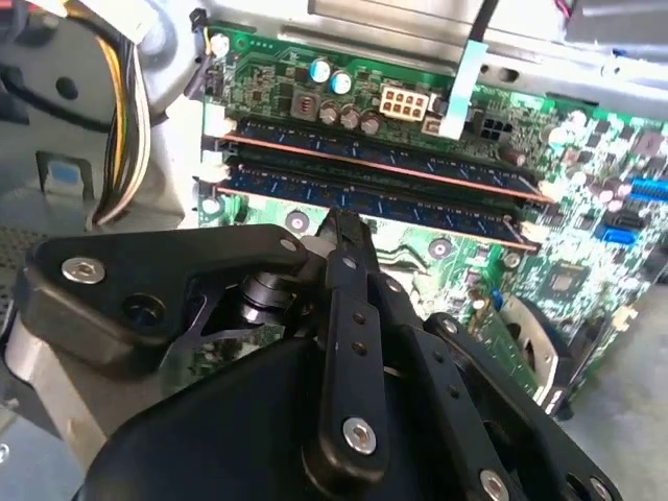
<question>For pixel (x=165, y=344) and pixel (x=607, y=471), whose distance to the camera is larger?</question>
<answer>pixel (x=607, y=471)</answer>
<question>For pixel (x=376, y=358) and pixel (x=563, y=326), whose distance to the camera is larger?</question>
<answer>pixel (x=563, y=326)</answer>
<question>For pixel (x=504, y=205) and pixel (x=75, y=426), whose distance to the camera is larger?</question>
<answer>pixel (x=504, y=205)</answer>
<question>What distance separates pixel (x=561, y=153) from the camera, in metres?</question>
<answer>approximately 0.190 meters</answer>
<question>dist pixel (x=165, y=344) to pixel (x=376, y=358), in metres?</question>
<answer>approximately 0.039 meters</answer>
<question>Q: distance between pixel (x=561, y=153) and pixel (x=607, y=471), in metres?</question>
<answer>approximately 0.186 meters</answer>
